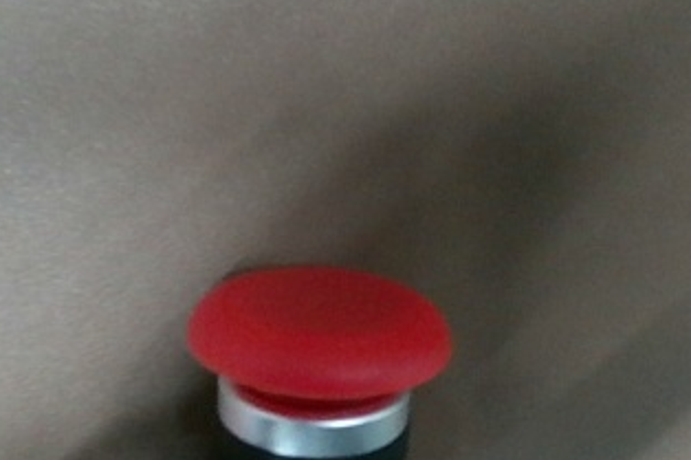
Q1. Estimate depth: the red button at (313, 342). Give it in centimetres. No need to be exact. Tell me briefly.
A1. Measured from the camera, the red button at (313, 342) is 12 centimetres away.

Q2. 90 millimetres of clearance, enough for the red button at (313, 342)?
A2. Yes

